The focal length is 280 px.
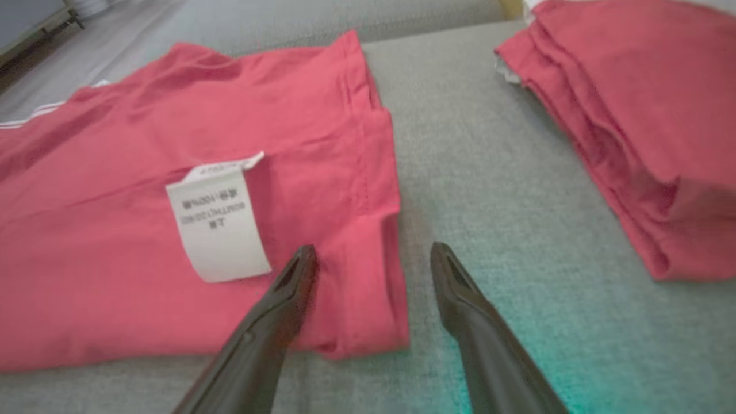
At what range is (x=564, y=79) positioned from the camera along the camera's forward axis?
0.118 metres

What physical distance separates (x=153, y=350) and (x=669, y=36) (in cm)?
22.3

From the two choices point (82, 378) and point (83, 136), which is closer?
point (82, 378)

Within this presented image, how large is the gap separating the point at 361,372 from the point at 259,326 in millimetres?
34

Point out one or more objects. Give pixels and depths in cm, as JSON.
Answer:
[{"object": "folded red cloth", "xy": [632, 115], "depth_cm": 9.5}, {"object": "white label", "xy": [218, 221], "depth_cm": 9.1}]

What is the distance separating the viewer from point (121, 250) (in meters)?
0.116

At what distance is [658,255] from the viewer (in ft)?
0.296

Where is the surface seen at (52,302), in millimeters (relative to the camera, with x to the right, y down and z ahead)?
(-125, 29, 107)

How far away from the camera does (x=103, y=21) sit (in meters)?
2.018

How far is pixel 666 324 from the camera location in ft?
0.269

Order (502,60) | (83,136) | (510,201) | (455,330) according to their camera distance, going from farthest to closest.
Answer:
1. (83,136)
2. (502,60)
3. (510,201)
4. (455,330)

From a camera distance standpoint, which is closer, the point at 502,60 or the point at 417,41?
the point at 502,60

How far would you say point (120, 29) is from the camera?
5.835 feet

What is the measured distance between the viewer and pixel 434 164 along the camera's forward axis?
0.130 metres

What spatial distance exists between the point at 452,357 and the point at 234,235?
0.257ft

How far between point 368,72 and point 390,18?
23.7 centimetres

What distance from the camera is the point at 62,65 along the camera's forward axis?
157.6cm

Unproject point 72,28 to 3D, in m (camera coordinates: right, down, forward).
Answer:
(-2.376, -1.627, 2.112)
